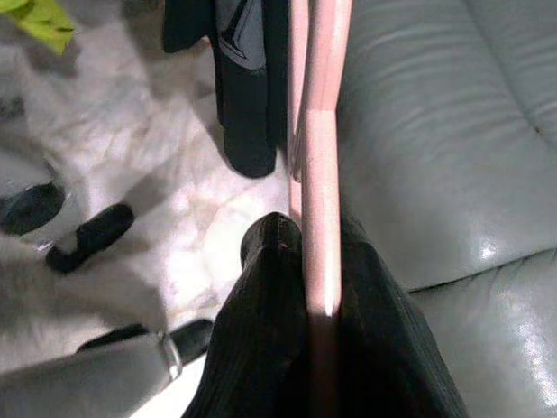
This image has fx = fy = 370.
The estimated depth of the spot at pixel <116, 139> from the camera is 80.2 centimeters.
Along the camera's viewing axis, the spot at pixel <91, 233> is 68.5 centimeters out.
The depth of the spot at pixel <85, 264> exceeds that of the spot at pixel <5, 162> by 34.2 centimeters.
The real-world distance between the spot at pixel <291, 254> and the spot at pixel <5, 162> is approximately 40.9 centimeters.
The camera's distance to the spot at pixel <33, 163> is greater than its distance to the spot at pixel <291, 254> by 32.9 centimeters.
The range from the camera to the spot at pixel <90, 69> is 85.7 centimeters.
